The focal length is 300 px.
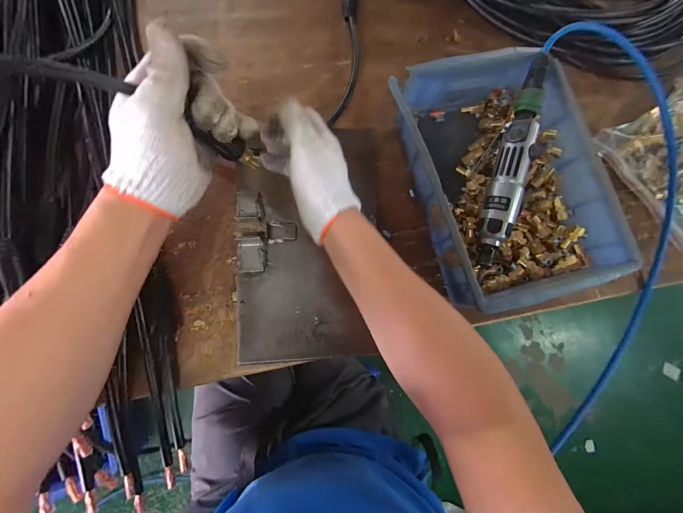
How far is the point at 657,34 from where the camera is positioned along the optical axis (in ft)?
1.612

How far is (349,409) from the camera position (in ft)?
1.671

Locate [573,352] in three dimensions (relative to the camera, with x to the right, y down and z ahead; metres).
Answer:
(0.899, 0.373, 1.158)

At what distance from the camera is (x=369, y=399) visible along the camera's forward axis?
1.751 ft

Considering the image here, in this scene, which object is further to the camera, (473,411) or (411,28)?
(411,28)

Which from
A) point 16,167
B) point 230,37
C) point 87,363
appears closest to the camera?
point 87,363

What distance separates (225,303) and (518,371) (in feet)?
3.919

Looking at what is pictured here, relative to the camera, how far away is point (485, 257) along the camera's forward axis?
359mm

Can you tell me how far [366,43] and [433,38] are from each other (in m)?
0.109

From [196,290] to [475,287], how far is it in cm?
32.1

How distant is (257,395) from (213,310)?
6.47 inches

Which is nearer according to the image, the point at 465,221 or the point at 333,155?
the point at 333,155

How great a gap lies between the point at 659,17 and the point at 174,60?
2.348 ft

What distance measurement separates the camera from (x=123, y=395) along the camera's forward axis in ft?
1.087

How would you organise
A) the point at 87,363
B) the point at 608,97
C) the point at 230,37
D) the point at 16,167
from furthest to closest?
the point at 608,97, the point at 230,37, the point at 16,167, the point at 87,363

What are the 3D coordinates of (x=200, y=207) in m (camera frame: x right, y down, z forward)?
(-0.181, -0.063, 0.382)

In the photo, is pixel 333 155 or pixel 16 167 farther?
pixel 16 167

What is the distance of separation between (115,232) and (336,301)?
22.3cm

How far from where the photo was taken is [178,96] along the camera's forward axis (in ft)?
0.753

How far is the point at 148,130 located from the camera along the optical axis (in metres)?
0.220

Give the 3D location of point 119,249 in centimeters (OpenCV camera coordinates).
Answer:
(-17.5, -0.6, 23.6)

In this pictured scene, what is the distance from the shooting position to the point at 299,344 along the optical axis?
1.146 feet

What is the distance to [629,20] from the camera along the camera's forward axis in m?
0.464
